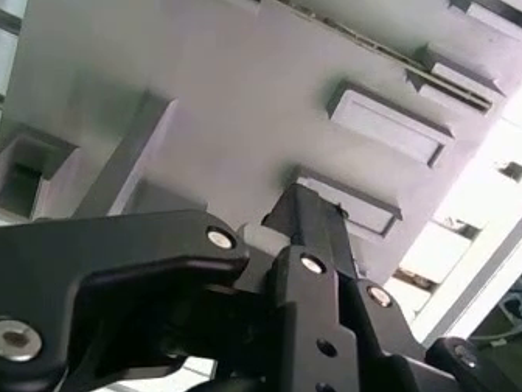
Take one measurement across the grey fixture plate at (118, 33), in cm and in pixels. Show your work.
Actual size ≈ 21.3 cm
Edges: (26, 16), (500, 106)
Size in the image = √((500 − 26)² + (106 − 16)²) = 482 px
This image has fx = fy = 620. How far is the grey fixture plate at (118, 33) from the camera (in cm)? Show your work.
Depth = focal length × actual size / size in the image = 620 × 21.3 / 482 = 27.4 cm
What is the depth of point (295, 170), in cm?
30.4
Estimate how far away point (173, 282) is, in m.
0.107
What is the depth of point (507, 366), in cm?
143.5
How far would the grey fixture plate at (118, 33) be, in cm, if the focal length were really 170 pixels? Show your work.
Depth = focal length × actual size / size in the image = 170 × 21.3 / 482 = 7.5 cm
